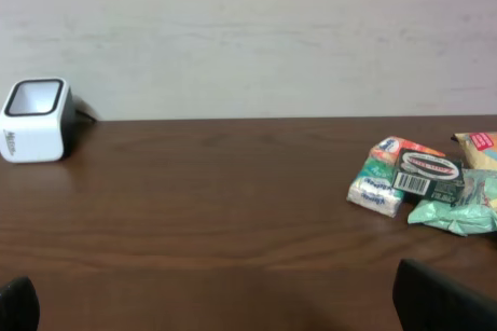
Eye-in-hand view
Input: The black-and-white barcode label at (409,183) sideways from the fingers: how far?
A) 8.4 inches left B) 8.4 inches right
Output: B) 8.4 inches right
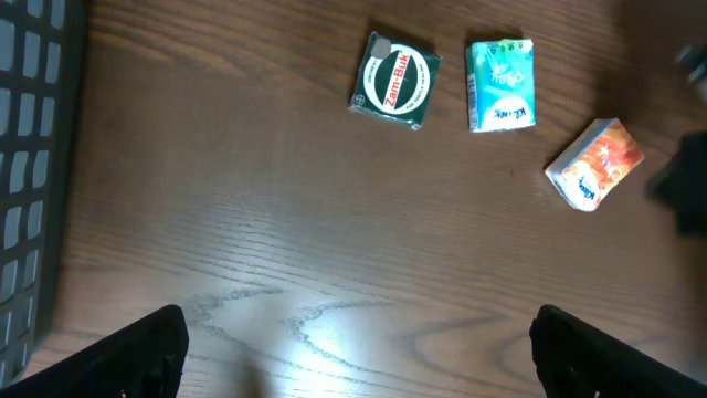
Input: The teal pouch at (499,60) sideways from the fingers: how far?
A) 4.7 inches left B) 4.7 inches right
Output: B) 4.7 inches right
